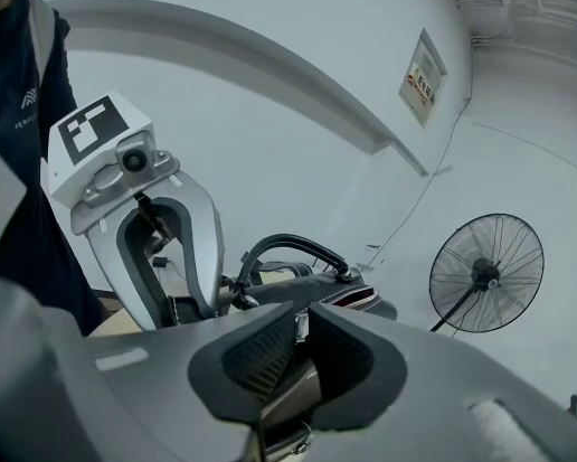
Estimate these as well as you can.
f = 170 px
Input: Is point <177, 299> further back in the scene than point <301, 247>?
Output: no
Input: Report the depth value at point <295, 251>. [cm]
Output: The distance from the camera to point <295, 251> is 117.0 cm.
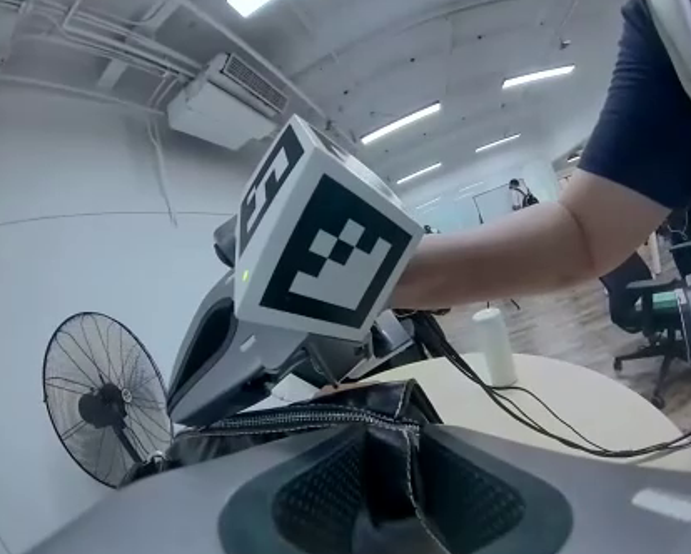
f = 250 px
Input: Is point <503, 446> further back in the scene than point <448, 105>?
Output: no
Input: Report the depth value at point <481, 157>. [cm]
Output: The distance from the camera to point <481, 157> is 525.4 cm.
